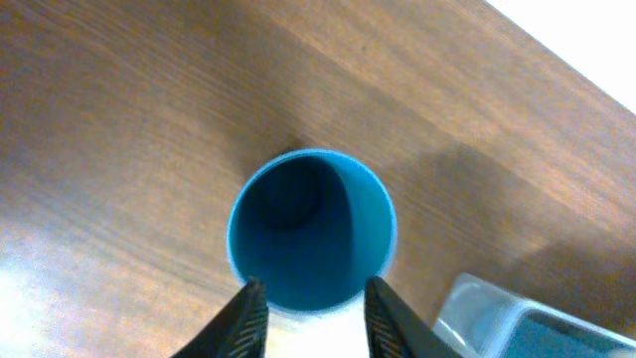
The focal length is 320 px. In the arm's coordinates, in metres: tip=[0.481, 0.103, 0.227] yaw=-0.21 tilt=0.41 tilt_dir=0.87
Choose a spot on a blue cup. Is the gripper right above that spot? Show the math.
Blue cup: pixel (312, 228)
Where the gripper would land: (270, 189)
Error right in the image ≈ 0.041 m
Error up in the image ≈ -0.037 m
Image right, in the arm's axes = (cos(yaw), sin(yaw)) = (cos(-0.21), sin(-0.21)) = (0.978, -0.208)
Image up, in the arm's axes = (-sin(yaw), cos(yaw)) = (0.208, 0.978)
Move = error right * image right + error up * image up = 0.041 * (0.978, -0.208) + (-0.037) * (0.208, 0.978) = (0.032, -0.045) m
Goal = tip + move = (0.481, 0.103) + (0.032, -0.045) = (0.513, 0.058) m
Length of the move = sqrt(0.032^2 + (-0.045)^2) = 0.055 m
Lined up (within 0.02 m)? 0.055 >= 0.02, so no
